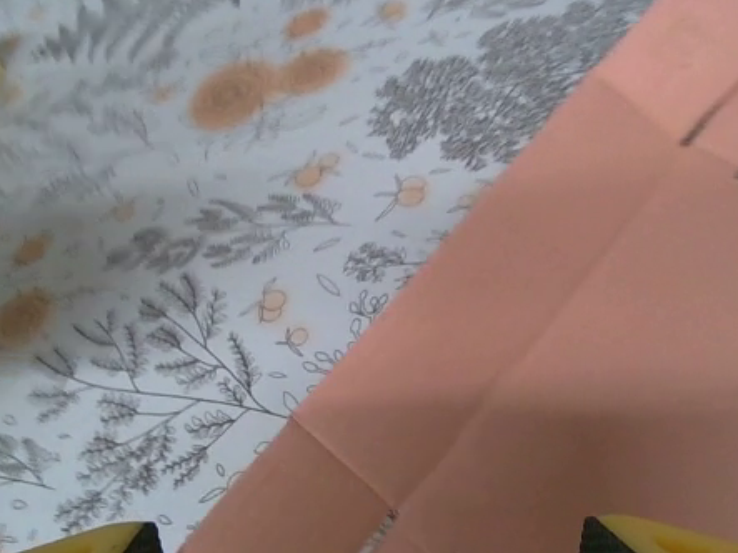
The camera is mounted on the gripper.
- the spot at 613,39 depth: 27 cm
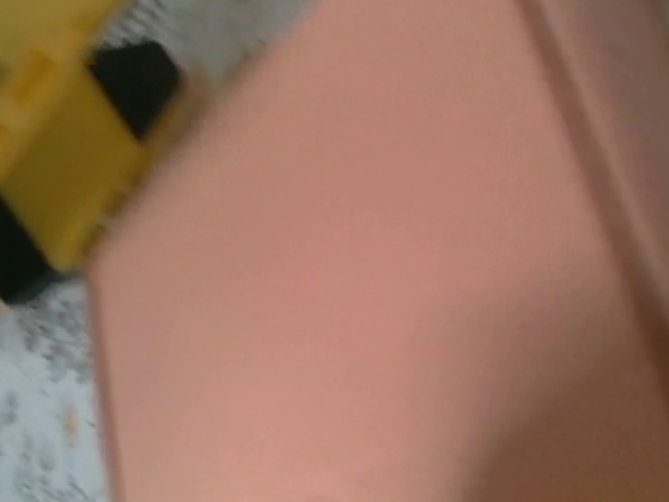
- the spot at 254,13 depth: 23 cm
